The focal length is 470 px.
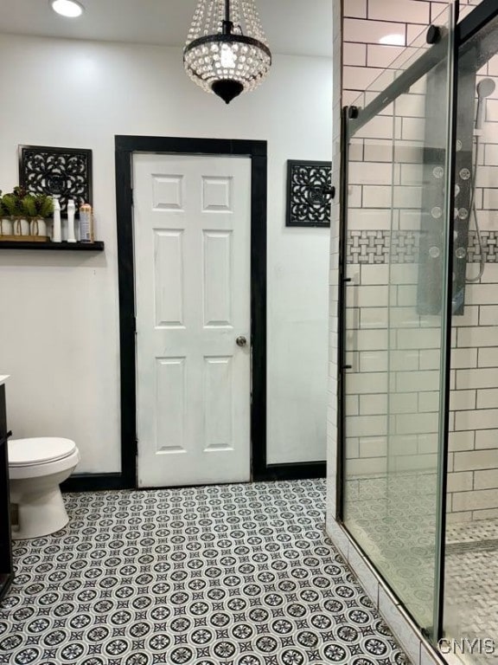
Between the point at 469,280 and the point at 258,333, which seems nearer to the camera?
the point at 469,280

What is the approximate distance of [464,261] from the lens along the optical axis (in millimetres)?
2062

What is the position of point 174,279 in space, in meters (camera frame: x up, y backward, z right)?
(0.33, -2.88, -0.46)

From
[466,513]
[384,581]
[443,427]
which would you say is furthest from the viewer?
[466,513]

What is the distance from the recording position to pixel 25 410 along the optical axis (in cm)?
281

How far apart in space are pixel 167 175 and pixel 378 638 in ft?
8.28

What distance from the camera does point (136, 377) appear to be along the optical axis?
9.48ft

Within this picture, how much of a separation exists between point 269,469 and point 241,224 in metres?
1.57

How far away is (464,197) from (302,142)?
1.24 m

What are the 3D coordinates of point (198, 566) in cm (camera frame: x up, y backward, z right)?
(-105, -210, -23)

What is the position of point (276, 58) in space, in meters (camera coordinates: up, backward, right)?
(1.65, -2.83, 0.16)

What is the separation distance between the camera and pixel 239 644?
1.63 m

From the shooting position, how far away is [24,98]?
268 centimetres

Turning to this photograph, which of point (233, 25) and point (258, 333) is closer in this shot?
point (233, 25)

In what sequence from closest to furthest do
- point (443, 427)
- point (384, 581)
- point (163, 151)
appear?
1. point (443, 427)
2. point (384, 581)
3. point (163, 151)

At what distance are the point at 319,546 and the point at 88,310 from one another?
1.84m

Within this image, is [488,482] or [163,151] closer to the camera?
[488,482]

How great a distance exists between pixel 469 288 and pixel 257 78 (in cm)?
128

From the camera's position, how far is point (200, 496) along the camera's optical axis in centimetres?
284

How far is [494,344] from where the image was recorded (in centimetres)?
216

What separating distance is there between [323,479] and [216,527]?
924 millimetres

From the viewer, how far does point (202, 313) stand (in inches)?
115

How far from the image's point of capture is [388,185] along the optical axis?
74.0 inches
